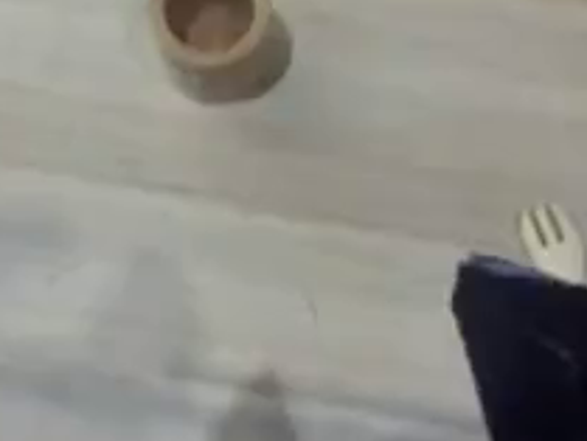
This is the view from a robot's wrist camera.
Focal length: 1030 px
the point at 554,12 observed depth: 21.4 inches
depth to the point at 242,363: 20.0 inches
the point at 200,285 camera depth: 20.3 inches
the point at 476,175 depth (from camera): 20.8 inches
